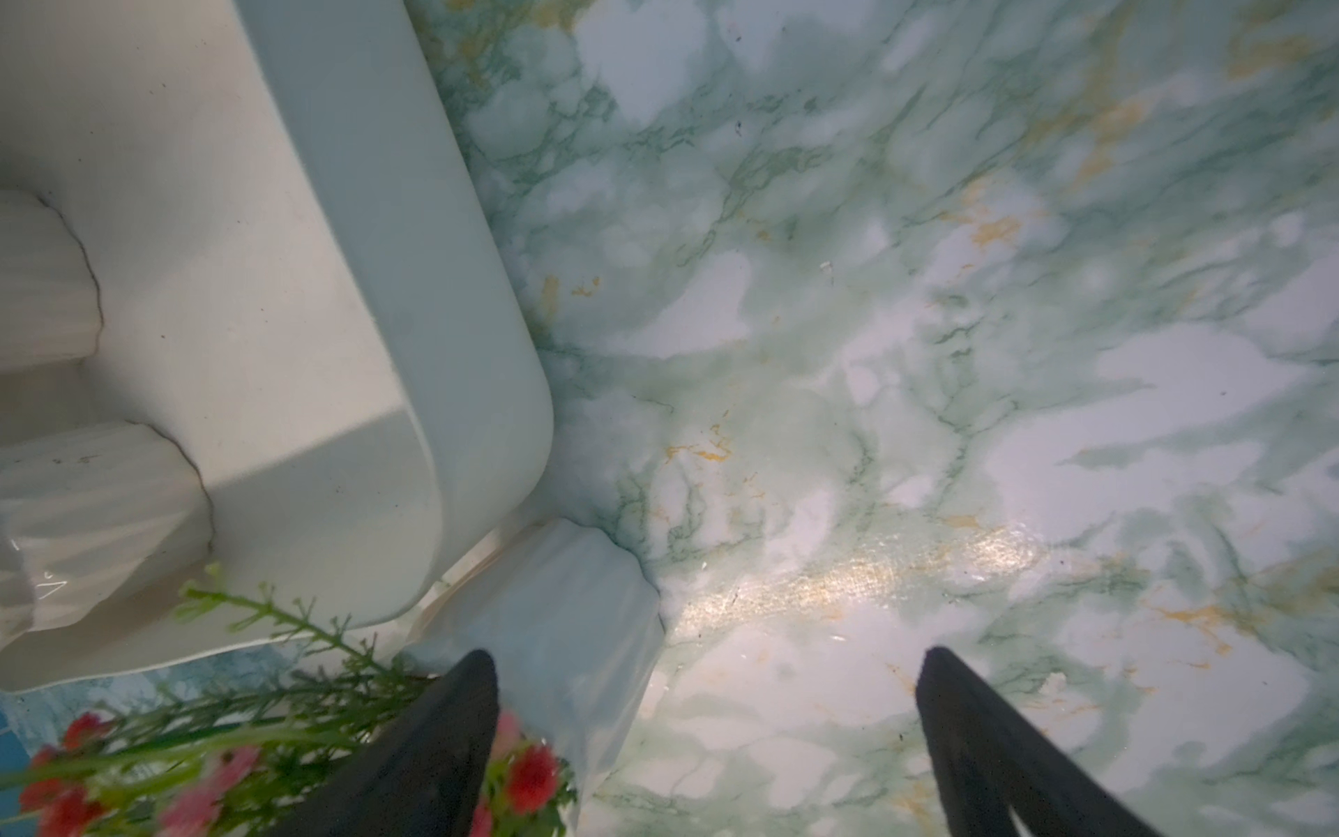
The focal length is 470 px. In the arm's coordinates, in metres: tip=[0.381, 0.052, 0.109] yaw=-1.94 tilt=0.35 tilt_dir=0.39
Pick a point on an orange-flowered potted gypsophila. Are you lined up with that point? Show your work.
Orange-flowered potted gypsophila: pixel (206, 765)
Spot straight below the gripper: (755, 491)
Error right in the picture ~ -0.097 m
Error up in the picture ~ -0.018 m
Picture right, in the arm's axes = (cos(yaw), sin(yaw)) = (cos(-1.94), sin(-1.94)) = (-0.361, -0.933)
Picture up, in the arm's axes = (-sin(yaw), cos(yaw)) = (0.933, -0.361)
Move = error right * picture right + error up * picture up = -0.097 * (-0.361, -0.933) + (-0.018) * (0.933, -0.361) = (0.018, 0.097) m
New position = tip + move = (0.381, 0.052) + (0.018, 0.097) = (0.399, 0.149) m
Length of the move = sqrt(0.018**2 + 0.097**2) = 0.099 m
Lined up (within 0.02 m)? 0.099 >= 0.02, so no
